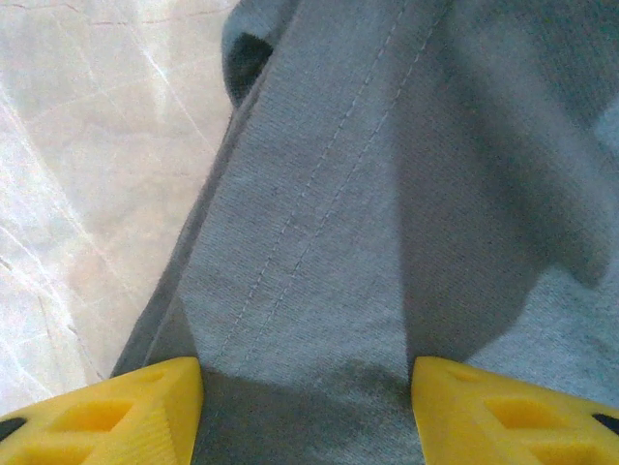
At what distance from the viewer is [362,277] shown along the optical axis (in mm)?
85

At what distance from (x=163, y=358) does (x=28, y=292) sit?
1.64 inches

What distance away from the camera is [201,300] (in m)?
0.083

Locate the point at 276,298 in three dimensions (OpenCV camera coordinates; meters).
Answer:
(-0.006, 0.014, 0.084)

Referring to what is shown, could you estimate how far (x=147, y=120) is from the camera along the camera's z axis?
9.1 centimetres

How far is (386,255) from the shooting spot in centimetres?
8.5

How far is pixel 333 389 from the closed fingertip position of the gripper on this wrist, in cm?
0.7

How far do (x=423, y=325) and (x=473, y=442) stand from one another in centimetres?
2.9

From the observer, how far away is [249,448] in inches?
3.72

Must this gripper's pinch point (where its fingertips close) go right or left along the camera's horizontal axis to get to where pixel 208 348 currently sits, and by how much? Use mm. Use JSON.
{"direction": "left", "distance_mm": 22}

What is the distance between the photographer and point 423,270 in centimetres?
8.5

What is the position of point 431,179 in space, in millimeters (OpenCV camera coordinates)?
(28, -12, 82)

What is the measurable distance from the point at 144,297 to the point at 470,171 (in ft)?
0.275

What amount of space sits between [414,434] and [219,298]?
6.0 cm

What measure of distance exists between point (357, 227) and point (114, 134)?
0.204ft

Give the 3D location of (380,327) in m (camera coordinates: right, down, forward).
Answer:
(0.018, 0.022, 0.088)

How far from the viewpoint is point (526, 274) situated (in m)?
0.086

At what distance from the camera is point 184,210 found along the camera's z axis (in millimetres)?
94

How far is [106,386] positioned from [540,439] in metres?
0.077

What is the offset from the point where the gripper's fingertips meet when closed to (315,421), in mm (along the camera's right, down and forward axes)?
(2, 11, 1)

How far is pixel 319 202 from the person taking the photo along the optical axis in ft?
0.264
